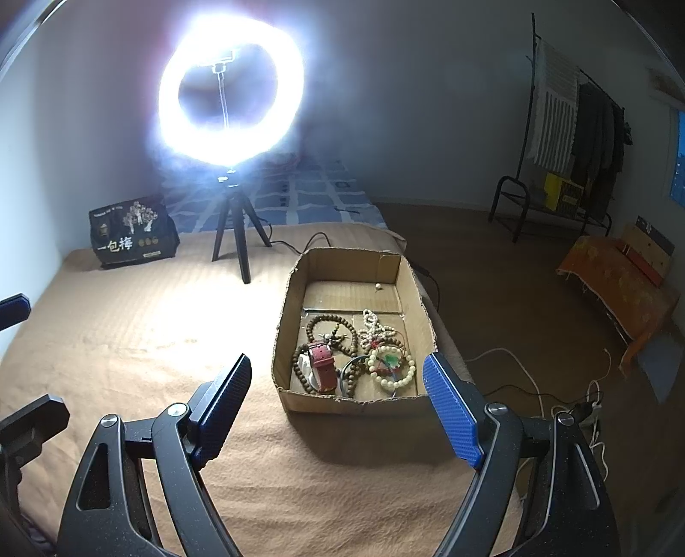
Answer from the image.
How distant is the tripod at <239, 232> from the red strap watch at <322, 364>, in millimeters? 309 mm
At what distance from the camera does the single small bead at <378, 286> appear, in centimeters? 44.3 cm
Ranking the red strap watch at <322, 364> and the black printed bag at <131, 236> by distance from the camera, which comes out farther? the black printed bag
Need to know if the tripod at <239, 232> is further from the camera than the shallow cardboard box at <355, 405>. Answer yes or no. yes
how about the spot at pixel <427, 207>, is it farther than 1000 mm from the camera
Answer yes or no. yes
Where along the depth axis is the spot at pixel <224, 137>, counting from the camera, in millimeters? 366 mm
